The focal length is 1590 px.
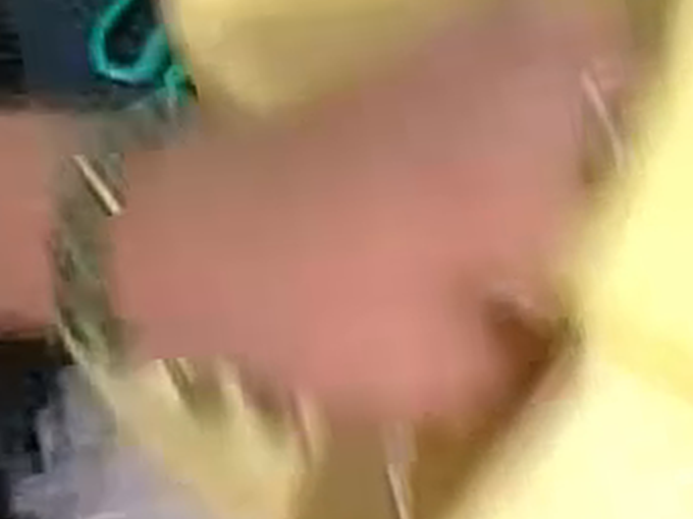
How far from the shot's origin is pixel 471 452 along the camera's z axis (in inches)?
13.33

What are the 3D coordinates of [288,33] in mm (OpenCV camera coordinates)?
(-15, -59, 412)

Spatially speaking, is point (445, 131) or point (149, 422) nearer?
point (445, 131)

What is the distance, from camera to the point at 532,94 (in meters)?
0.336

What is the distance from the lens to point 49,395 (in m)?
0.678

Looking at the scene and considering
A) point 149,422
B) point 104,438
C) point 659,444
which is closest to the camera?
point 659,444

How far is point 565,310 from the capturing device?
1.088 feet

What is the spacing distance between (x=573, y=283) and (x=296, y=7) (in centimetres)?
12.2

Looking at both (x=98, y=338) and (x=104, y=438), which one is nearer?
(x=98, y=338)

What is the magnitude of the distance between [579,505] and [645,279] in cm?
4.9

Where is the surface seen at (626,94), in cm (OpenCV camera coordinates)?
(6.1, -3.6, 33.9)

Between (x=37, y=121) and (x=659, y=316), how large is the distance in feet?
0.479

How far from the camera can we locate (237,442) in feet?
1.318

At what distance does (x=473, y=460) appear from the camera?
33.8cm

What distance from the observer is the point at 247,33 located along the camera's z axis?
413 millimetres

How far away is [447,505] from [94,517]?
1.204 feet

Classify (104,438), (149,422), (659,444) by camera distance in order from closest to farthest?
1. (659,444)
2. (149,422)
3. (104,438)

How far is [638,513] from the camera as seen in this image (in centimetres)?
33.2

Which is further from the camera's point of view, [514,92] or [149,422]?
[149,422]

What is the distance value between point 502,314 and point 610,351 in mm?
24

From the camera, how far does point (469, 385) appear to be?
13.29 inches

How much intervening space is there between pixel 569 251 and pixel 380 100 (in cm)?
5.5

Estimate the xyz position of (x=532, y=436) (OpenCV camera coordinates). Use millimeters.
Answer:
(39, 37, 334)
